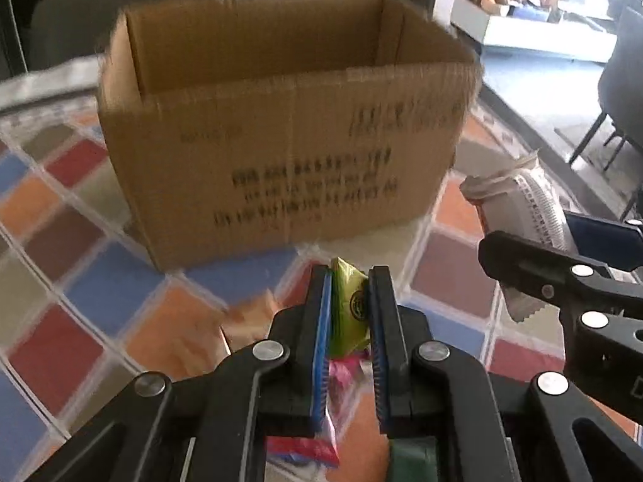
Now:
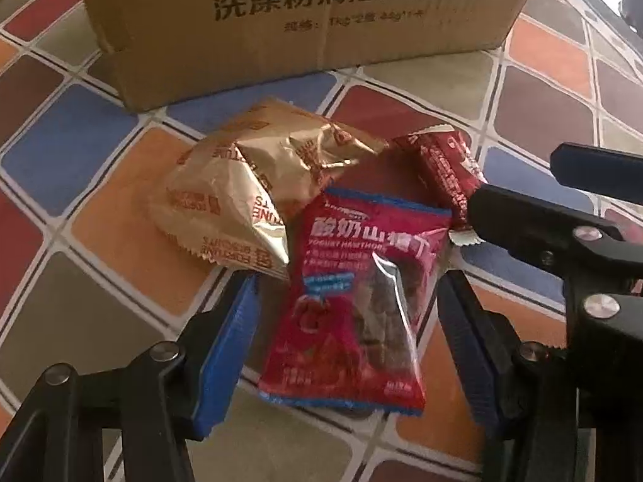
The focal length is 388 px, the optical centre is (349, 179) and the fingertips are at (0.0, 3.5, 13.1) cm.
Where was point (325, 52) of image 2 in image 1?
[289, 237]
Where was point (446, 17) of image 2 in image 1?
[375, 207]
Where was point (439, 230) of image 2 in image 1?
[356, 363]
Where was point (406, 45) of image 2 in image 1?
[347, 227]
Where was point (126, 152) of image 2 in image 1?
[158, 300]
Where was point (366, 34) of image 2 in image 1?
[317, 224]
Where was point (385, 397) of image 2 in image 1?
[316, 455]
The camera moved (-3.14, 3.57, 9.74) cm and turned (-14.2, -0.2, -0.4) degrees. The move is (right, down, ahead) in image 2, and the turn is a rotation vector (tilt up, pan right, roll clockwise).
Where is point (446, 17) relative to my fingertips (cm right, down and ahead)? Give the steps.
Same point in image 1: (375, 207)
Lens distortion: too large to triangulate
Depth by eye ≈ 19.1 cm
Right of the camera ≈ 5.2 cm
Down from the camera ≈ -8.7 cm
From the fingertips = (right, down, depth) − fingertips = (5.2, -8.7, 19.1) − (0.0, 3.5, 13.1) = (5.2, -12.2, 6.0) cm
Is that point where the fingertips would close? no
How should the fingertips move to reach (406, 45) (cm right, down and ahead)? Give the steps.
Same point in image 1: (347, 227)
Lens distortion: too large to triangulate
Depth by eye ≈ 20.2 cm
Right of the camera ≈ 3.1 cm
Down from the camera ≈ -7.3 cm
From the fingertips = (right, down, depth) − fingertips = (3.1, -7.3, 20.2) − (0.0, 3.5, 13.1) = (3.1, -10.8, 7.1) cm
Is that point where the fingertips would close? no
